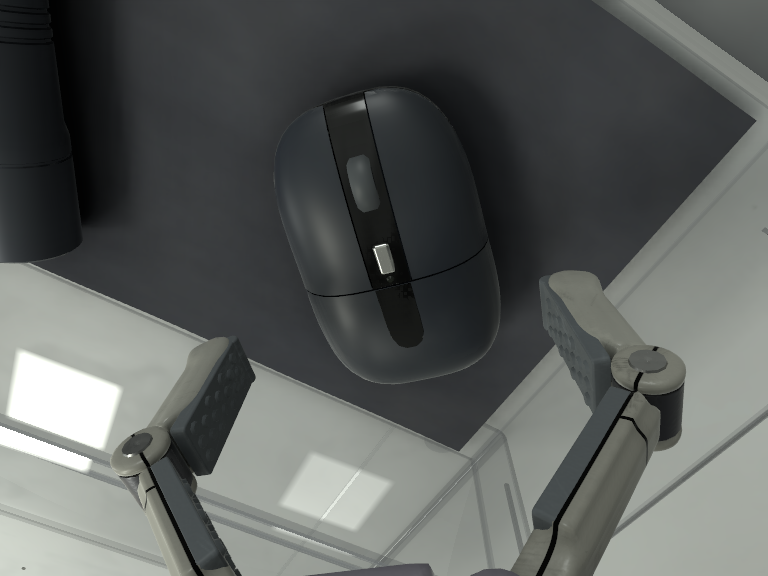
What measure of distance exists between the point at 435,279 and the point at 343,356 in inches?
1.71

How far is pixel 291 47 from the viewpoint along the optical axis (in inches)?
5.65

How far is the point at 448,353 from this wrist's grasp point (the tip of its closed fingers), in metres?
0.032

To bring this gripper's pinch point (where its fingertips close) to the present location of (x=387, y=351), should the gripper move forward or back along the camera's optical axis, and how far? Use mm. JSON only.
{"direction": "forward", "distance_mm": 23}

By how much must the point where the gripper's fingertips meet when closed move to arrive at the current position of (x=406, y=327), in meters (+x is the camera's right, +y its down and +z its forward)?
(0.006, -0.001, 0.017)

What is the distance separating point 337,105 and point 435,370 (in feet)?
0.288

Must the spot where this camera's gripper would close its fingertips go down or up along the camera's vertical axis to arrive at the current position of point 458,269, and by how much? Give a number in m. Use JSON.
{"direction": "up", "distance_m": 0.019}

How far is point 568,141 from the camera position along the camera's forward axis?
0.505 feet

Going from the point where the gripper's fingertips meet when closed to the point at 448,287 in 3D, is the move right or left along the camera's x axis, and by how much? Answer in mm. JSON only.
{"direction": "right", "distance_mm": 18}

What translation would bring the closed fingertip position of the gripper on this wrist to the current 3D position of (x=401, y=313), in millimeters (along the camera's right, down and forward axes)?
(4, -6, 15)

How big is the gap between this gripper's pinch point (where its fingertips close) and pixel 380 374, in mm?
36

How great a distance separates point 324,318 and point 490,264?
0.055 meters

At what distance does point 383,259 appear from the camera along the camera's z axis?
136 mm

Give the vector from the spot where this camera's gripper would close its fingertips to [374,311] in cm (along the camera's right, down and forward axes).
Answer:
(-0.4, -0.6, 1.5)

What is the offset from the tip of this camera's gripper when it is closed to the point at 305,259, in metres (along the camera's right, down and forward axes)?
(-0.024, -0.022, 0.015)

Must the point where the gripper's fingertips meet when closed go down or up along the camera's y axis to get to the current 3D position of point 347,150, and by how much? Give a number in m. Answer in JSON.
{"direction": "up", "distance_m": 0.051}

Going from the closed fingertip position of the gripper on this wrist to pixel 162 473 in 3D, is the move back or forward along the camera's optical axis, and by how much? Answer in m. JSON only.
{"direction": "back", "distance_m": 0.036}

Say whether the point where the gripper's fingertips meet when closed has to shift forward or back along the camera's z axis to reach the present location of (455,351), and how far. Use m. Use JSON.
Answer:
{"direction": "forward", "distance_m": 0.025}

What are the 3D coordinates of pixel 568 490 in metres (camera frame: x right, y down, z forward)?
(0.027, 0.029, 0.070)

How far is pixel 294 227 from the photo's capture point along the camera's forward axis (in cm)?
14.1
